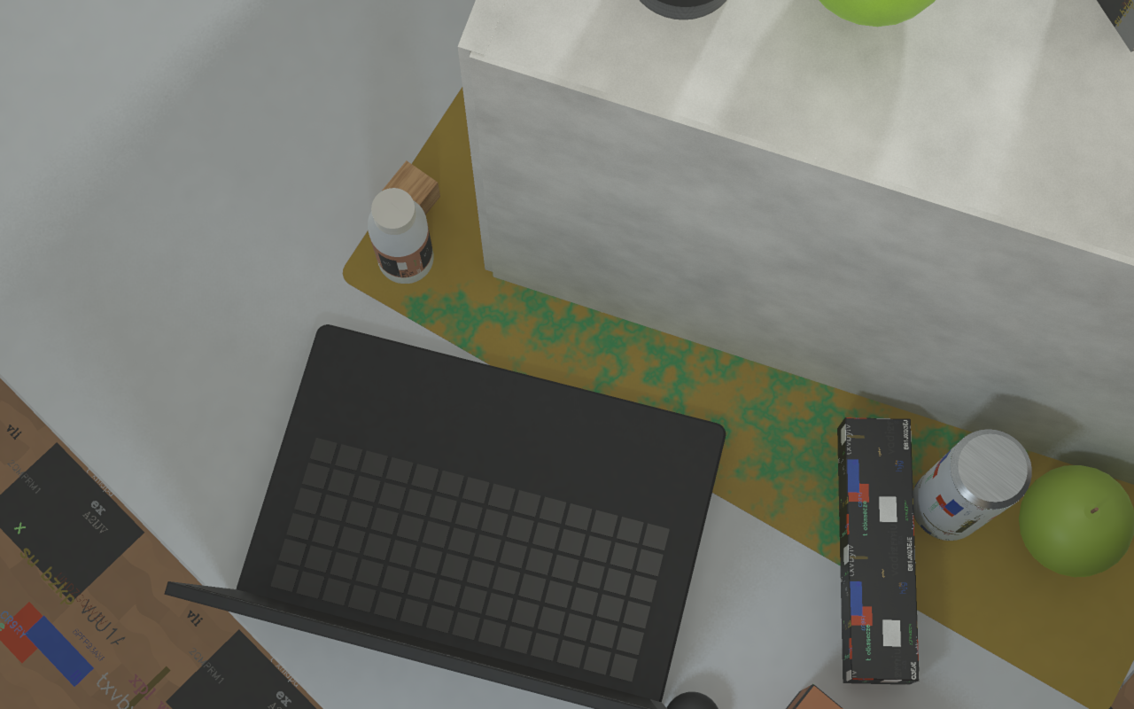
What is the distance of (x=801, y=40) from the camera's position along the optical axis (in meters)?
0.91

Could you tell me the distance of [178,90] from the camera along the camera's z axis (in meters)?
1.31

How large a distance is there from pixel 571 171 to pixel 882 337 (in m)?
0.25

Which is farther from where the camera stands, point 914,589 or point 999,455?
point 914,589

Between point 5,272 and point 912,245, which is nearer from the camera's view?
point 912,245

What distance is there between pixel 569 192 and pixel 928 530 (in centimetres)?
37.7

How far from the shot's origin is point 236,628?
183.2cm

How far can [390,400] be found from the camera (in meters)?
1.23

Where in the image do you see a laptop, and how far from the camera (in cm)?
(480, 522), 120.7 cm

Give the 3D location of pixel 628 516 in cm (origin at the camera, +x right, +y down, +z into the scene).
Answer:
(4.4, 11.6, 120.9)

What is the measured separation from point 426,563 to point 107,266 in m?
0.33

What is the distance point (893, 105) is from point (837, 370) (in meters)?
0.34

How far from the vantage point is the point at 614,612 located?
46.85 inches

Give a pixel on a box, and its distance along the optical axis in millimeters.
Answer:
(877, 552), 1180 millimeters

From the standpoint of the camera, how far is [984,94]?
0.90 meters

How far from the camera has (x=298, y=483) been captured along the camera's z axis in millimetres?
1214

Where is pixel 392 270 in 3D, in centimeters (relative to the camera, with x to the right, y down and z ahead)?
(-12.8, -6.1, 124.0)

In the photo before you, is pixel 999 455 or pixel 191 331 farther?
pixel 191 331

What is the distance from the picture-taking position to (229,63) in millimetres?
1315
